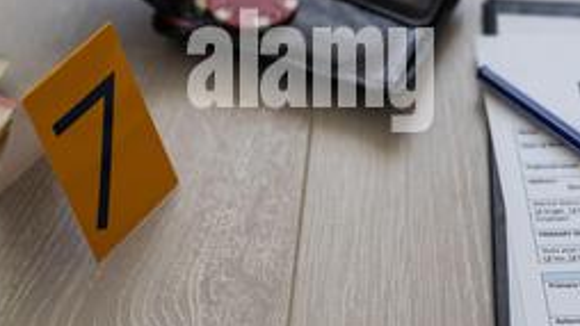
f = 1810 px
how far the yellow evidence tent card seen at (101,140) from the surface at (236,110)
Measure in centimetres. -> 7.8
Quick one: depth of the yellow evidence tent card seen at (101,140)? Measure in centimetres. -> 67.0
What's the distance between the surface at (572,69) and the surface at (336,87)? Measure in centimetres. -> 9.6
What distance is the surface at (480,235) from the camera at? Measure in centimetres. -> 68.9
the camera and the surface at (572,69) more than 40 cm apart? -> yes
